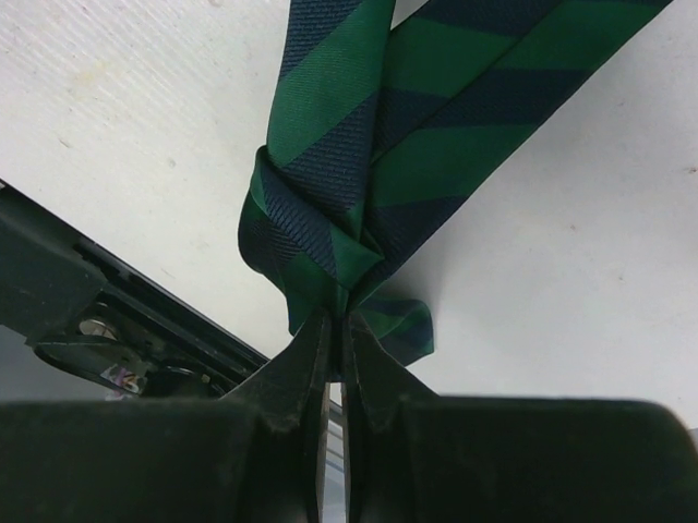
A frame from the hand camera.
how far is point 671,248 from point 229,365 in real life
(A) 30 centimeters (B) 5 centimeters (C) 9 centimeters (D) 17 centimeters
A

I want to know how far point 671,248 is from the camera.
(A) 11 centimeters (B) 23 centimeters (C) 50 centimeters (D) 5 centimeters
B

Which one is farther, camera-wise: point 412,112 or point 55,129?
(A) point 412,112 (B) point 55,129
B

Work out how far point 36,53 is from the camera's viewpoint.
(A) 21 centimeters (B) 34 centimeters
A

